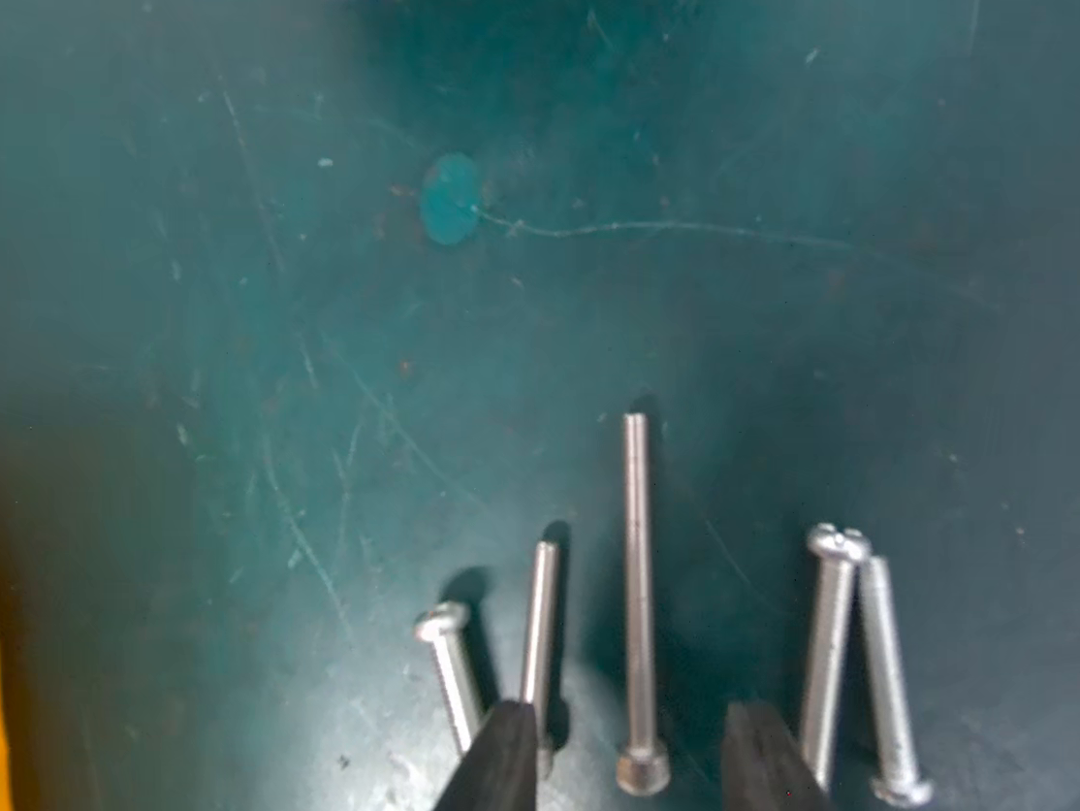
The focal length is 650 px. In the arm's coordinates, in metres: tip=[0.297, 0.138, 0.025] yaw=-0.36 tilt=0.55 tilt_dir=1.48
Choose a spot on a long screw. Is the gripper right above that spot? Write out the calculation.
Long screw: at (633, 602)
Where the gripper would land: (628, 706)
Offset right in the picture ≈ 0.001 m
Offset up in the picture ≈ 0.015 m
Picture right, in the arm's axes = (cos(yaw), sin(yaw)) = (cos(-0.36), sin(-0.36)) = (0.936, -0.352)
Picture up, in the arm's axes = (-sin(yaw), cos(yaw)) = (0.352, 0.936)
Move = offset right · picture right + offset up · picture up = 0.001 · (0.936, -0.352) + 0.015 · (0.352, 0.936) = (0.006, 0.014) m
Goal = tip + move = (0.297, 0.138) + (0.006, 0.014) = (0.303, 0.152) m
Distance to move = √(0.006² + 0.014²) = 0.015 m
Lined up (within 0.02 m)? 0.015 < 0.02, so yes
